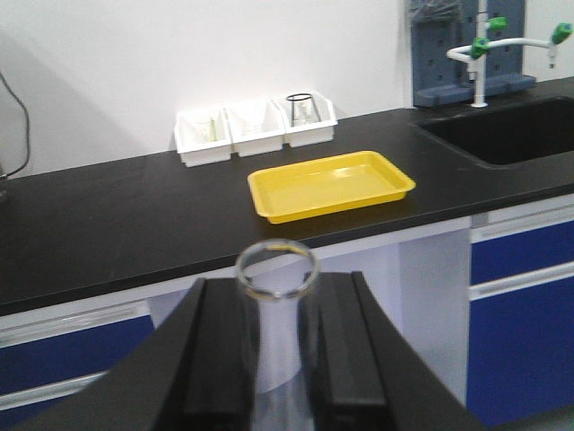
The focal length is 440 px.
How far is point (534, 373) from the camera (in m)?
1.097
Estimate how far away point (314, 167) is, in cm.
108.9
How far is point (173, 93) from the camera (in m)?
1.391
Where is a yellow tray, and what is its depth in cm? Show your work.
Location: (355, 180)
Opposite edges: (253, 200), (400, 170)
Size in the image = √((400 − 253)² + (200 − 170)²) = 150 px
Real size ≈ 32.7 cm
Depth = focal length × real size / size in the image = 440 × 32.7 / 150 = 95.9 cm
